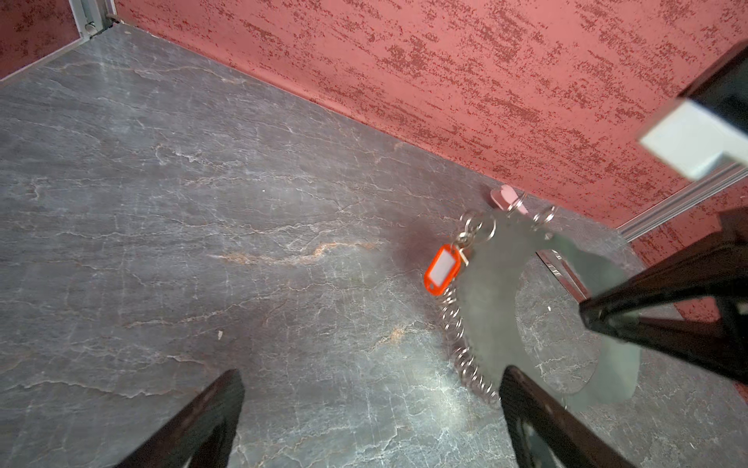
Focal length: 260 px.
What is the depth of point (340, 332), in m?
0.242
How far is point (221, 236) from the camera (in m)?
0.247
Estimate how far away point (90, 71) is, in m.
0.292
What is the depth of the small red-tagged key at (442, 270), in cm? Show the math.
Actual size ≈ 4.6 cm
Edge pixels: (429, 291), (456, 249)
Apparent size = √((456 − 429)² + (291 − 249)²) = 50 px
Depth = focal length × actual size / apparent size = 260 × 4.6 / 50 = 23.9 cm
